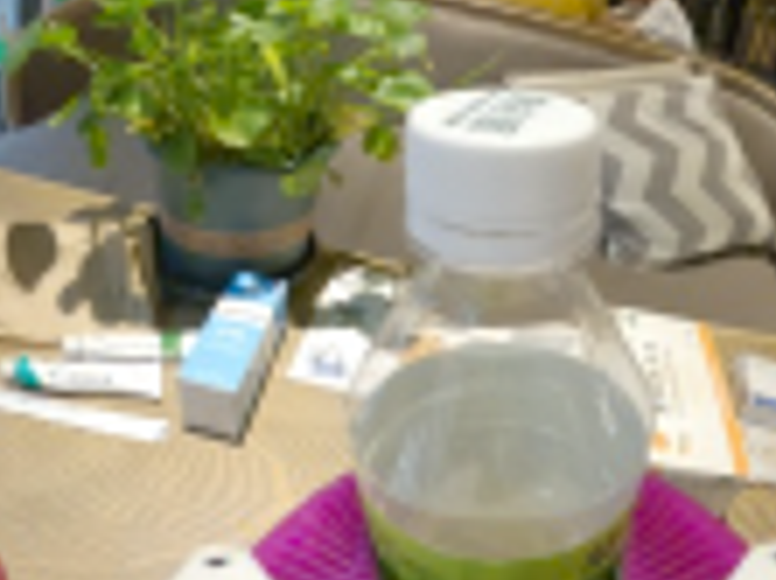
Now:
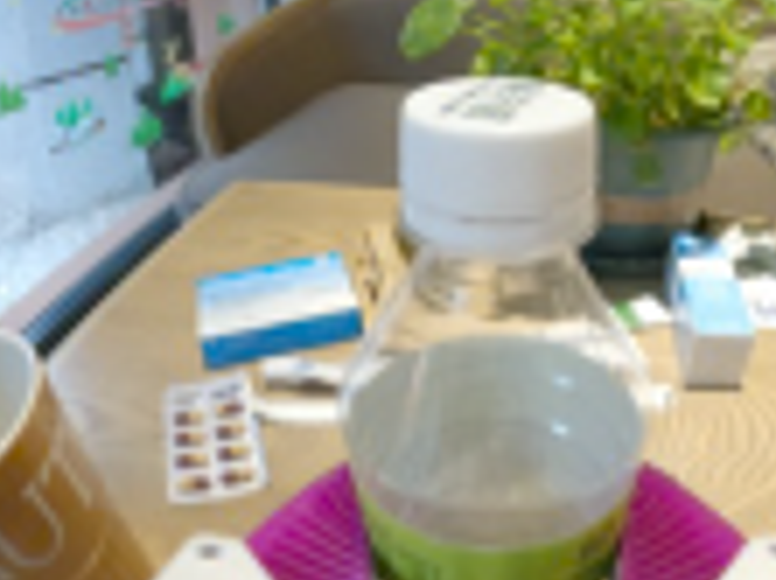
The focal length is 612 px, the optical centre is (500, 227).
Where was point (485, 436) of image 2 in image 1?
moved
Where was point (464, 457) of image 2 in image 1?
moved
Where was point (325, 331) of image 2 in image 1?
out of view
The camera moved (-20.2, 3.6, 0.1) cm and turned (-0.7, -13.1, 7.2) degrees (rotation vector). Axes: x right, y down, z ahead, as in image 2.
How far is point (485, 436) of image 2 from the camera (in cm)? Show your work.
Same point in image 1: it moved, so can't triangulate
Estimated depth ≈ 8.8 cm
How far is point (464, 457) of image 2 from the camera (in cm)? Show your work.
Same point in image 1: it moved, so can't triangulate
Estimated depth ≈ 8.8 cm
